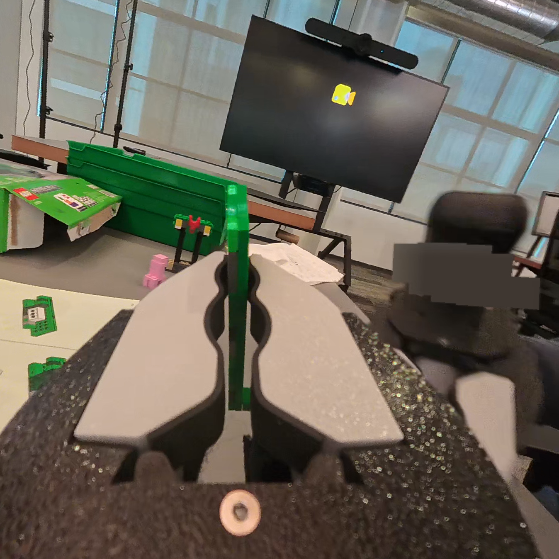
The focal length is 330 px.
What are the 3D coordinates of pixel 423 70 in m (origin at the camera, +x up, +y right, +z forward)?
(2.460, 1.640, 4.215)

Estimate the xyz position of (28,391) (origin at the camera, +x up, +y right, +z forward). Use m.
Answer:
(-0.069, -0.156, 0.187)

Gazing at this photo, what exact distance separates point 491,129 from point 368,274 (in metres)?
2.405

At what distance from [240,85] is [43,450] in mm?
2978

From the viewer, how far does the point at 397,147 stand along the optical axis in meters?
3.032

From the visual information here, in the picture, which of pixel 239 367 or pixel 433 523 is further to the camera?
pixel 239 367

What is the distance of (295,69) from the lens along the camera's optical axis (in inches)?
104.33

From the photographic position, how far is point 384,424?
0.070 meters

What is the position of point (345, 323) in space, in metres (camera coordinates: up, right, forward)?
(-0.012, 0.017, 0.095)

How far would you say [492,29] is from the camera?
4047 mm

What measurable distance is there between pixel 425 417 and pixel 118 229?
0.604m

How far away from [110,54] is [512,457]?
461.1 centimetres

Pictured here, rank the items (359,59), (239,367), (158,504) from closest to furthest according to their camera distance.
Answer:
1. (158,504)
2. (239,367)
3. (359,59)

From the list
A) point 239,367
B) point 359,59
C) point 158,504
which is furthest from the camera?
point 359,59

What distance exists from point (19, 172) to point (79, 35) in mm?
4277

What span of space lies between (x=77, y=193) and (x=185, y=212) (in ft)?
0.565

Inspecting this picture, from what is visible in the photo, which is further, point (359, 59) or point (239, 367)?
point (359, 59)

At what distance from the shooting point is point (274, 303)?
0.327 ft

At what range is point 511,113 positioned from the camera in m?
4.594

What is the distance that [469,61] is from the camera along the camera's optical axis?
4276 mm

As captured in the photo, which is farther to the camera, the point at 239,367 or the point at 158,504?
the point at 239,367

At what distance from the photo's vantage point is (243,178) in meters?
4.168

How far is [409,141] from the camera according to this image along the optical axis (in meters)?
3.040
